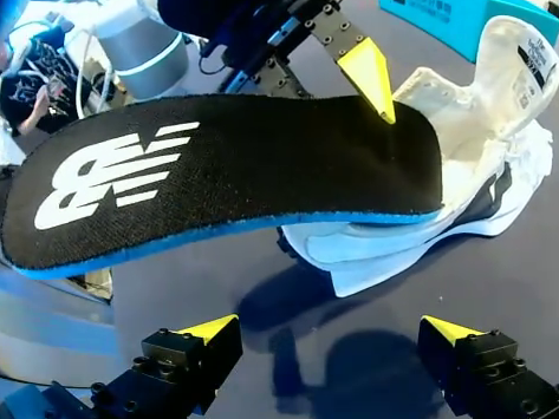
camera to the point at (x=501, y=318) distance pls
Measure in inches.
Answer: roughly 5.1 inches
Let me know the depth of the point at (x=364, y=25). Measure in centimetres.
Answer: roughly 41.5 centimetres
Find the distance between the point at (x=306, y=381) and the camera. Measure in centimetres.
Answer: roughly 16.3 centimetres
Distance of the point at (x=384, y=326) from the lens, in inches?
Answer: roughly 6.5 inches
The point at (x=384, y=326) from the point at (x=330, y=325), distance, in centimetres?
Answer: roughly 4.4 centimetres
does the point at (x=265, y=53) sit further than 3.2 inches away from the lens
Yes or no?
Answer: yes
